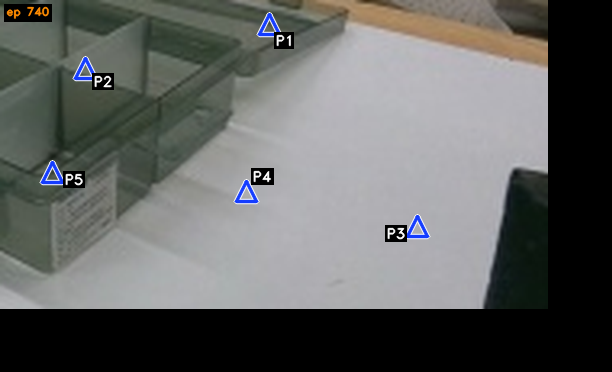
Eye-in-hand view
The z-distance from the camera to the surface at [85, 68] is 27.1 cm.
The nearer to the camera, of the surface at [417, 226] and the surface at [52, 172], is the surface at [52, 172].
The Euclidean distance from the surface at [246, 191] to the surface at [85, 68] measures 8.0 cm.
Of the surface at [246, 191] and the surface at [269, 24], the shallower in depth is the surface at [246, 191].
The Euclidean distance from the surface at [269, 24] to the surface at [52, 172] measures 22.7 cm.
